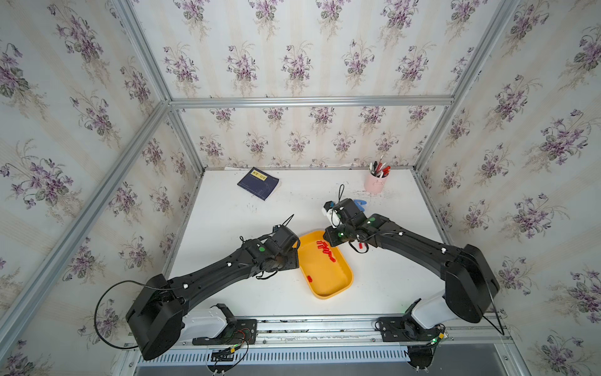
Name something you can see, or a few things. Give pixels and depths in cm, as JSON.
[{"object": "dark blue notebook", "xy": [263, 185], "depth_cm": 114.1}, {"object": "pink pen cup", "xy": [373, 185], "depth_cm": 107.6}, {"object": "red pens in cup", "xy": [379, 169], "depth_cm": 108.6}, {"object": "red sleeve in tray cluster", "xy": [321, 245], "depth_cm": 94.4}]
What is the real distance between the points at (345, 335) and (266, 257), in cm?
42.1
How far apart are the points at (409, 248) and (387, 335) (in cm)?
39.9
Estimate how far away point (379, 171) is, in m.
1.087
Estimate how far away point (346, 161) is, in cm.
124.6
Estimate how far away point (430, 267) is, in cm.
49.3
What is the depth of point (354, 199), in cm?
109.9
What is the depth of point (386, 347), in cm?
72.9
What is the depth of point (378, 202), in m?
1.089
